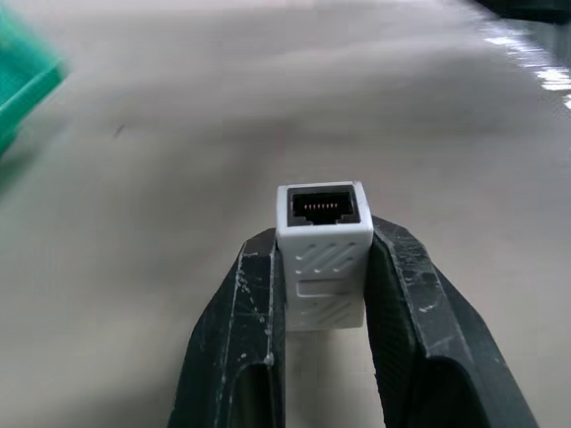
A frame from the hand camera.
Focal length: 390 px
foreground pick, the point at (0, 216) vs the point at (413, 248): The point at (413, 248)
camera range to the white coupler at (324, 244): 0.083 metres
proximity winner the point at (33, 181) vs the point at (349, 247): The point at (349, 247)
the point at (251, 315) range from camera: 0.064 metres
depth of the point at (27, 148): 0.164 metres
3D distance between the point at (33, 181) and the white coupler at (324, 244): 0.127 metres
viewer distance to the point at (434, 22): 0.275 metres
